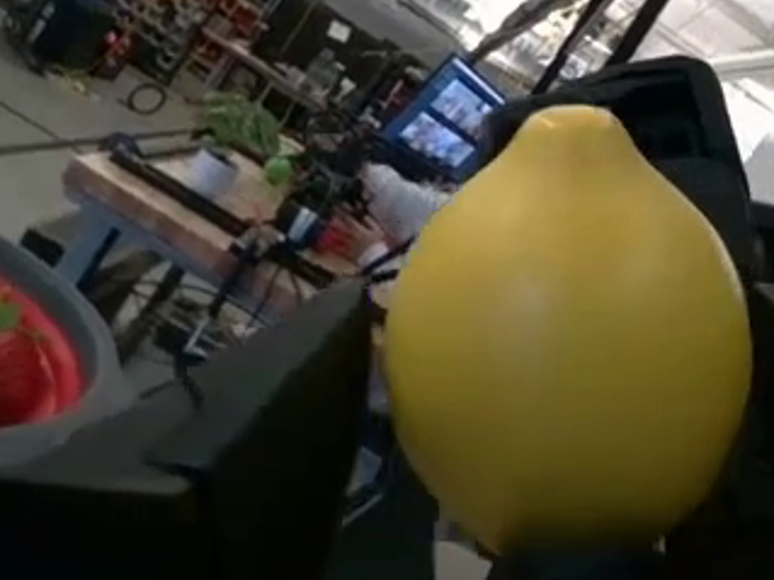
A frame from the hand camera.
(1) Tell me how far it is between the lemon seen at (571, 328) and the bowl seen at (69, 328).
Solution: 15.1 inches
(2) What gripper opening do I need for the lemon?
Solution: 1.8 inches
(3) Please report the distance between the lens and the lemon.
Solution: 3.2 inches
